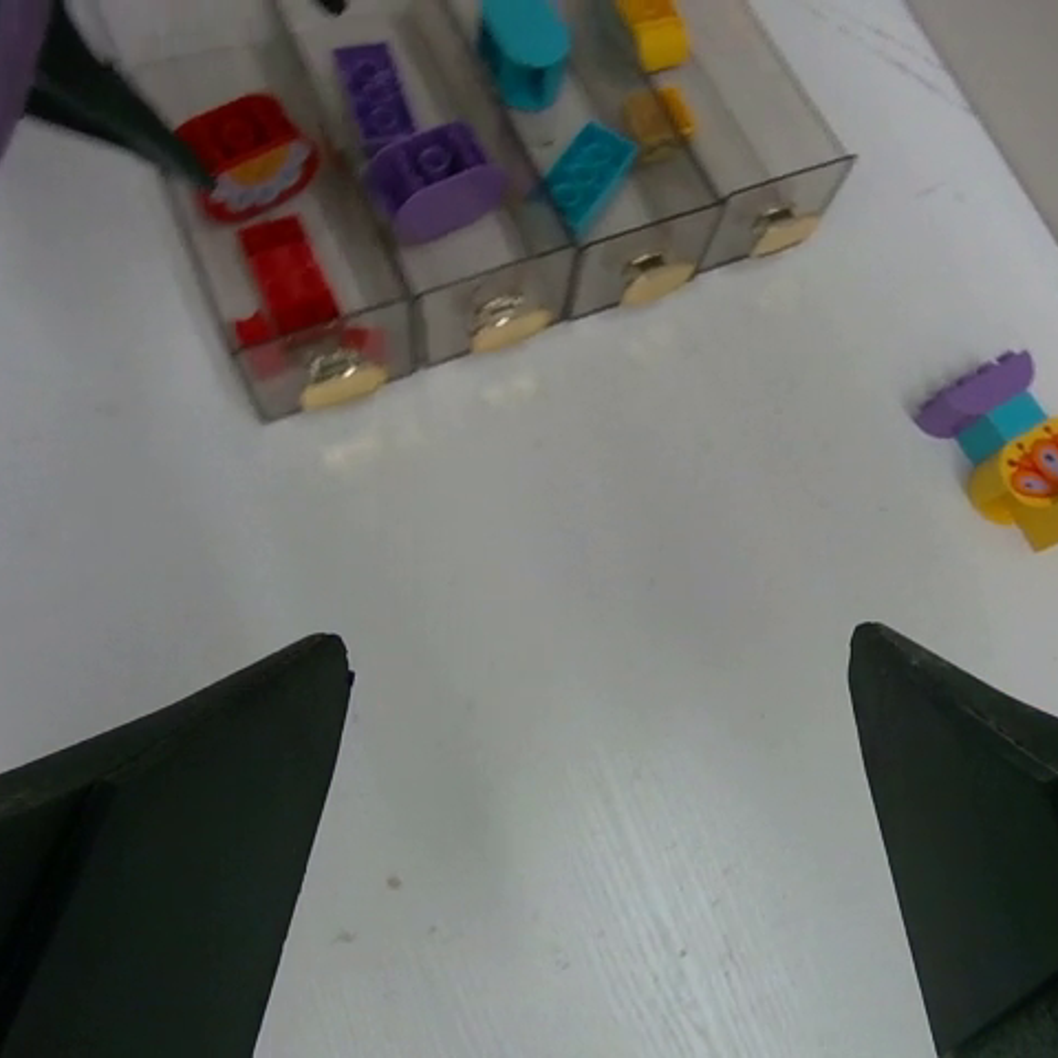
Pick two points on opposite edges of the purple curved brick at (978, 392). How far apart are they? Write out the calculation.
True size ≈ 6.7 cm
Opposite edges: (923, 429), (1029, 359)
Size in the image = √((1029 − 923)² + (429 − 359)²) = 127 px
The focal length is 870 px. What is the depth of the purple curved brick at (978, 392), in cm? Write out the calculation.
Distance from the camera = focal length × true size / size in the image = 870 × 6.7 / 127 = 45.9 cm
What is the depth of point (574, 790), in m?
0.39
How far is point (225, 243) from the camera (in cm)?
43.7
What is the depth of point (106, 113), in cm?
27.4
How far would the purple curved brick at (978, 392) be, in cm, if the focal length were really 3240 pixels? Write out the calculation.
Distance from the camera = focal length × true size / size in the image = 3240 × 6.7 / 127 = 170.9 cm
